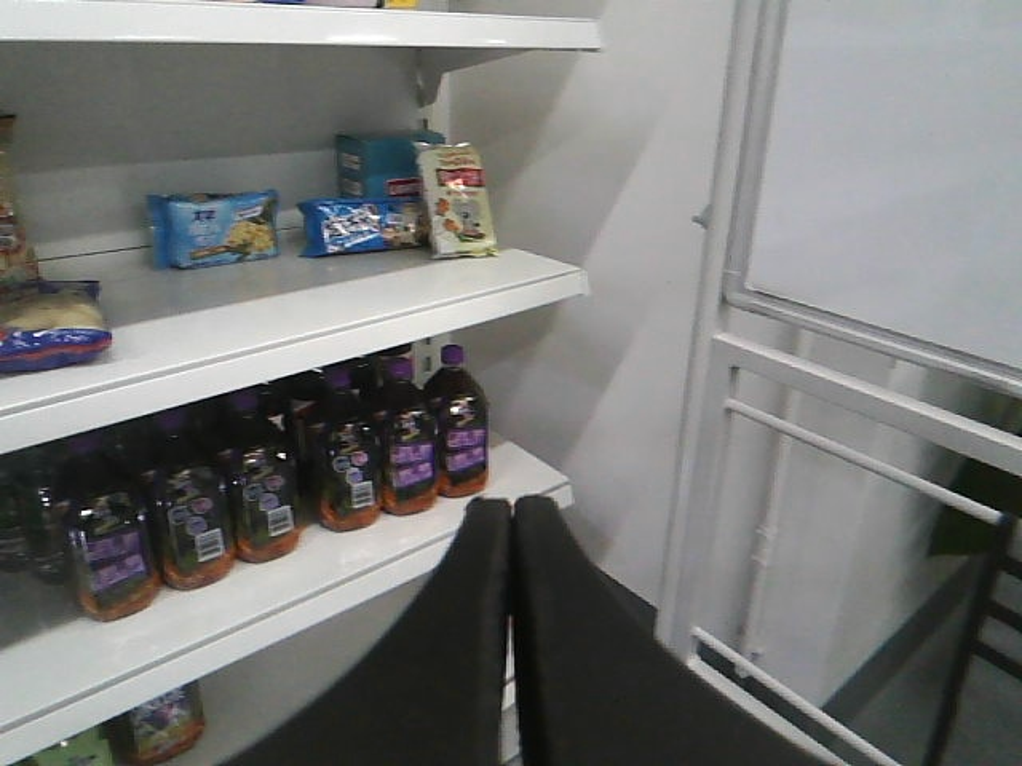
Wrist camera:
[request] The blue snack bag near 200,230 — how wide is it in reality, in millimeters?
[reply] My estimate is 86 millimeters.
